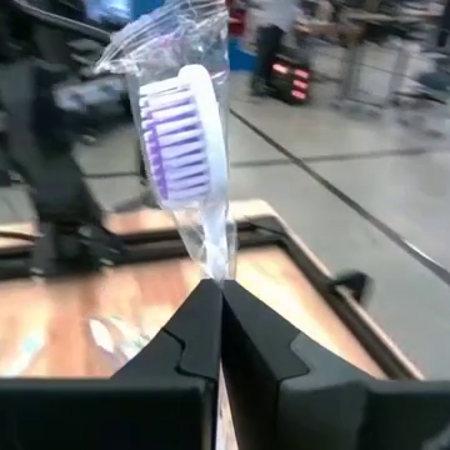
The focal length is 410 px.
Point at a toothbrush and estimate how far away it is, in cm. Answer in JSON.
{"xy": [181, 120], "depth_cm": 10.4}
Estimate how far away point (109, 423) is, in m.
0.035
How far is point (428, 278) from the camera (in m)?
2.075
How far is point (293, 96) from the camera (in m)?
4.768
